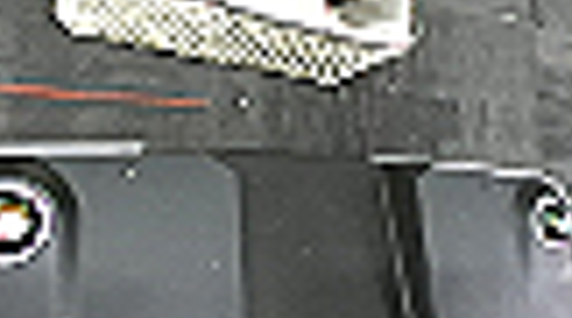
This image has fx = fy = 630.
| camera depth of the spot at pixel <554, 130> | 111.7 centimeters |
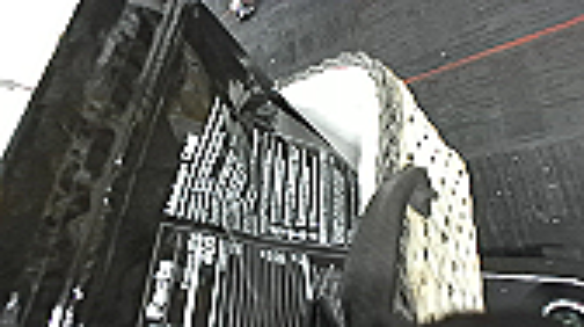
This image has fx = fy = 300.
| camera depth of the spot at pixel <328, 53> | 101.8 centimeters |
